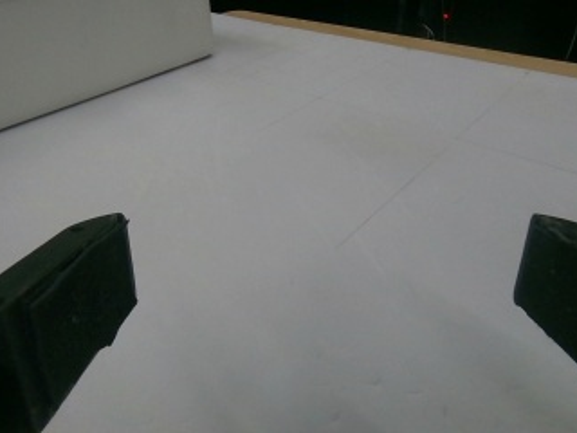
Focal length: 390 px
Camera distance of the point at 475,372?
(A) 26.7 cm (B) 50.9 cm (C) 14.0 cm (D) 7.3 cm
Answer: (C) 14.0 cm
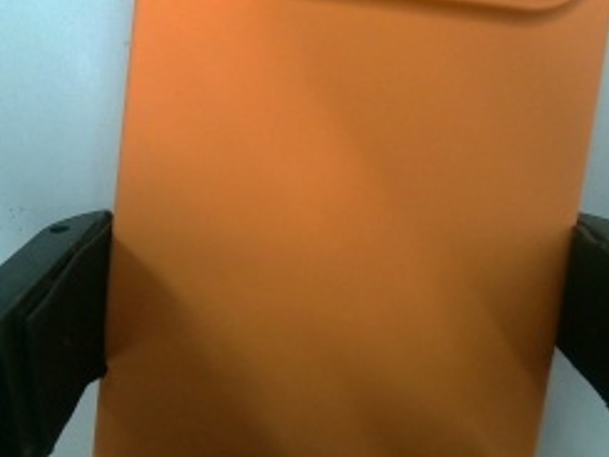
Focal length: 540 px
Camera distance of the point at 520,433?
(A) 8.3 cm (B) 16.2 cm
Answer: (A) 8.3 cm
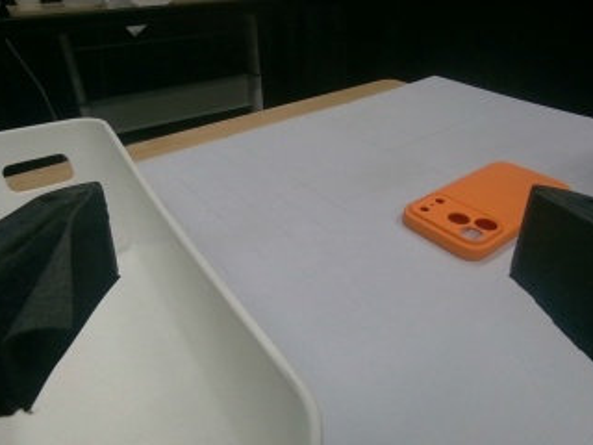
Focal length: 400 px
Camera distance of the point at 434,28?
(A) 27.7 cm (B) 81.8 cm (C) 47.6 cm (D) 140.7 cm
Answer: (D) 140.7 cm
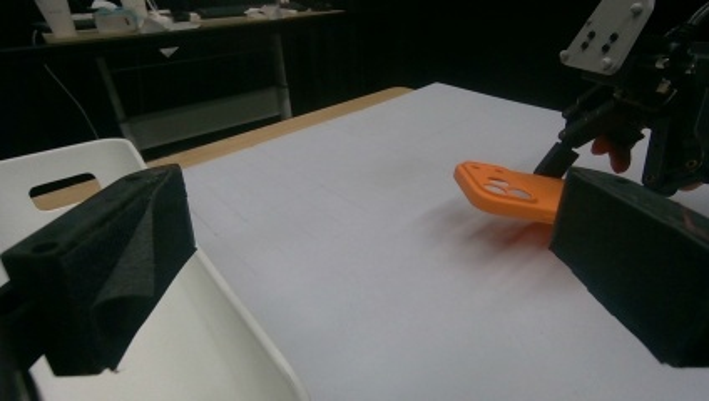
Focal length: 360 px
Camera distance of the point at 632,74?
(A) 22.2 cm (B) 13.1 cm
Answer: (A) 22.2 cm
